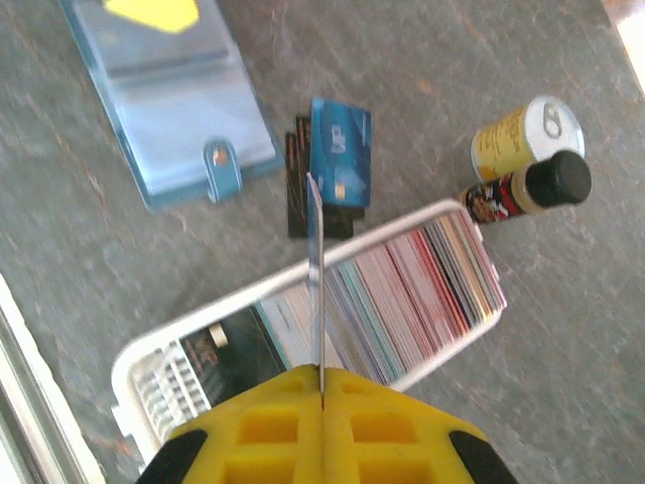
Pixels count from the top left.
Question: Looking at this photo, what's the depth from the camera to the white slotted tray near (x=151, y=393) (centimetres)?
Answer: About 24.6 centimetres from the camera.

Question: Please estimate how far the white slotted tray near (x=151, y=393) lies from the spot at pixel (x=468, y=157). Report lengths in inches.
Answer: My estimate is 13.0 inches.

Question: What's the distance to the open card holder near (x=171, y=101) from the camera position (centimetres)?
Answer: The depth is 27.1 centimetres.

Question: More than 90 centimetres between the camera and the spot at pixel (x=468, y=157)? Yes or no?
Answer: no

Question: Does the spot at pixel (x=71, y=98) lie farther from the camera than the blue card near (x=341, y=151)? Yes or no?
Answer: no

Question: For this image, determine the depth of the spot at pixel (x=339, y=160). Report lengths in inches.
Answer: Roughly 12.7 inches from the viewpoint.

